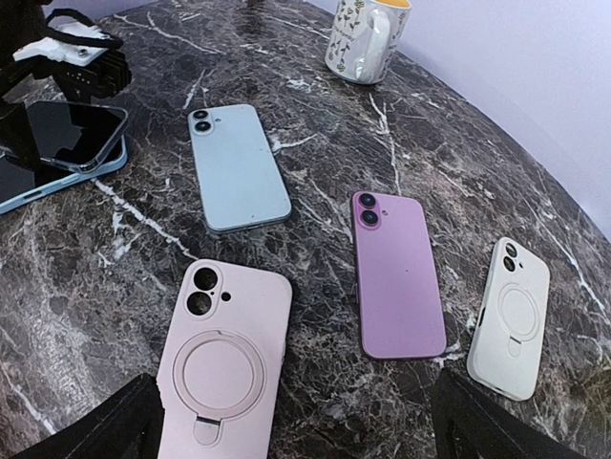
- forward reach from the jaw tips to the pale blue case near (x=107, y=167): 19.0 centimetres
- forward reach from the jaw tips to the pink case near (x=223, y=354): 7.7 centimetres
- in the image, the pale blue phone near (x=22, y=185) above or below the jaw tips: Above
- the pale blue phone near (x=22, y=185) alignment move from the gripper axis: 25.2 centimetres to the left, 2.7 centimetres up
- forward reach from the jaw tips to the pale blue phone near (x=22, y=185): 15.8 centimetres
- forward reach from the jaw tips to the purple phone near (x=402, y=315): 11.8 centimetres
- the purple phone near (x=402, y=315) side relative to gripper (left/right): Right
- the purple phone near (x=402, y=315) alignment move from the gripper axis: 7.8 centimetres to the right, 6.8 centimetres down
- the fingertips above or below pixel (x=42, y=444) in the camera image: Above
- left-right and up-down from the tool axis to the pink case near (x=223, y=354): 4.6 centimetres to the left, 6.5 centimetres down
